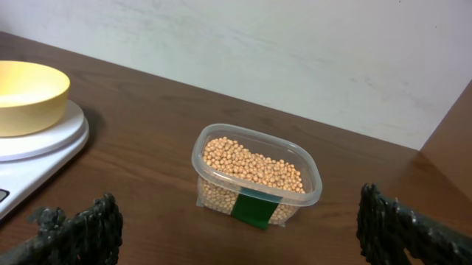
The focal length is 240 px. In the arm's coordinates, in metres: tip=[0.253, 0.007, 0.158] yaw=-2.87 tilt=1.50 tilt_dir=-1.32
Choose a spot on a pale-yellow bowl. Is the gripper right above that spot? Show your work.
Pale-yellow bowl: at (35, 84)
Spot straight below the gripper: below the image
Error right in the image ~ -0.251 m
Error up in the image ~ 0.238 m
Image right, in the arm's axes = (cos(yaw), sin(yaw)) = (cos(-2.87), sin(-2.87)) = (-0.963, -0.268)
Image up, in the arm's axes = (-sin(yaw), cos(yaw)) = (0.268, -0.963)
Move = error right * image right + error up * image up = -0.251 * (-0.963, -0.268) + 0.238 * (0.268, -0.963) = (0.305, -0.162) m
Target = tip + move = (0.253, 0.007) + (0.305, -0.162) = (0.558, -0.155) m
Distance to move = sqrt(0.305**2 + (-0.162)**2) = 0.345 m
Lined up (within 0.02 m)? 0.345 >= 0.02, so no
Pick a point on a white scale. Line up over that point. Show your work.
White scale: at (37, 153)
Spot straight below the gripper: below the image
Error right in the image ~ -0.193 m
Error up in the image ~ 0.150 m
Image right, in the arm's axes = (cos(yaw), sin(yaw)) = (cos(-2.87), sin(-2.87)) = (-0.963, -0.268)
Image up, in the arm's axes = (-sin(yaw), cos(yaw)) = (0.268, -0.963)
Move = error right * image right + error up * image up = -0.193 * (-0.963, -0.268) + 0.150 * (0.268, -0.963) = (0.226, -0.093) m
Target = tip + move = (0.253, 0.007) + (0.226, -0.093) = (0.479, -0.086) m
Distance to move = sqrt(0.226**2 + (-0.093)**2) = 0.244 m
Lined up before the move (within 0.02 m)? 0.244 >= 0.02, so no
